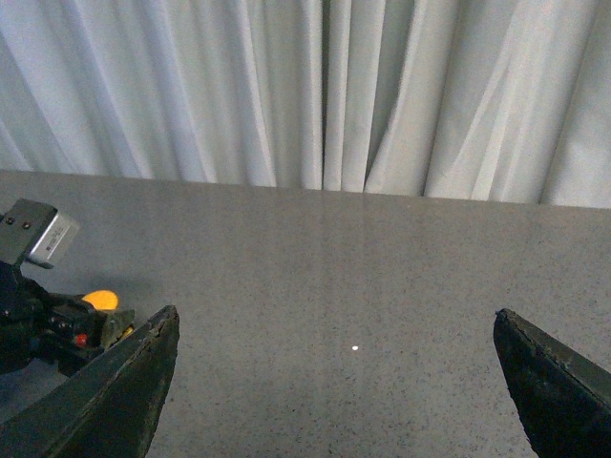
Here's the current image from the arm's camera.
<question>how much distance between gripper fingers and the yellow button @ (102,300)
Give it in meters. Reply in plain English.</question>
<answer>From the end effector fingertips to the yellow button @ (102,300) it is 0.317 m.</answer>
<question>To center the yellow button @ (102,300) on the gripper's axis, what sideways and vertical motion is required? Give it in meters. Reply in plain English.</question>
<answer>The alignment correction needed for the yellow button @ (102,300) in the gripper frame is 0.196 m left and 0.157 m down.</answer>
